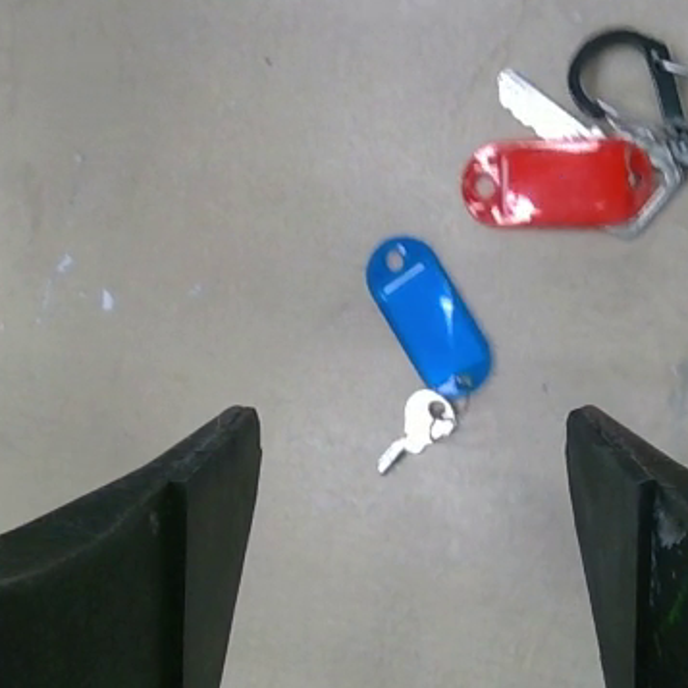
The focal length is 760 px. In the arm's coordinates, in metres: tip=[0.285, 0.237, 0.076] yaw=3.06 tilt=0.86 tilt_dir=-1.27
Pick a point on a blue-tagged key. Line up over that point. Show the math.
Blue-tagged key: at (440, 338)
Going straight down, the gripper lands at: (507, 376)
Error right in the image ~ -0.018 m
Error up in the image ~ 0.011 m
Image right, in the arm's axes = (cos(yaw), sin(yaw)) = (cos(3.06), sin(3.06)) = (-0.997, 0.082)
Image up, in the arm's axes = (-sin(yaw), cos(yaw)) = (-0.082, -0.997)
Move = error right * image right + error up * image up = -0.018 * (-0.997, 0.082) + 0.011 * (-0.082, -0.997) = (0.017, -0.012) m
Target = tip + move = (0.285, 0.237) + (0.017, -0.012) = (0.302, 0.225) m
Length of the move = sqrt(0.017**2 + (-0.012)**2) = 0.021 m
Already lined up (within 0.02 m)? 0.021 >= 0.02, so no
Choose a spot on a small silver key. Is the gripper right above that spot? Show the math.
Small silver key: at (428, 411)
Going straight down, the gripper lands at: (507, 376)
Error right in the image ~ -0.023 m
Error up in the image ~ -0.012 m
Image right, in the arm's axes = (cos(yaw), sin(yaw)) = (cos(3.06), sin(3.06)) = (-0.997, 0.082)
Image up, in the arm's axes = (-sin(yaw), cos(yaw)) = (-0.082, -0.997)
Move = error right * image right + error up * image up = -0.023 * (-0.997, 0.082) + (-0.012) * (-0.082, -0.997) = (0.024, 0.010) m
Target = tip + move = (0.285, 0.237) + (0.024, 0.010) = (0.309, 0.247) m
Length of the move = sqrt(0.024**2 + 0.010**2) = 0.026 m
Lined up (within 0.02 m)? 0.026 >= 0.02, so no
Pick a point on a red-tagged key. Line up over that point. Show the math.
Red-tagged key: at (594, 180)
Going straight down, the gripper lands at: (507, 376)
Error right in the image ~ 0.024 m
Error up in the image ~ 0.051 m
Image right, in the arm's axes = (cos(yaw), sin(yaw)) = (cos(3.06), sin(3.06)) = (-0.997, 0.082)
Image up, in the arm's axes = (-sin(yaw), cos(yaw)) = (-0.082, -0.997)
Move = error right * image right + error up * image up = 0.024 * (-0.997, 0.082) + 0.051 * (-0.082, -0.997) = (-0.028, -0.049) m
Target = tip + move = (0.285, 0.237) + (-0.028, -0.049) = (0.257, 0.188) m
Length of the move = sqrt((-0.028)**2 + (-0.049)**2) = 0.056 m
Already lined up (within 0.02 m)? 0.056 >= 0.02, so no
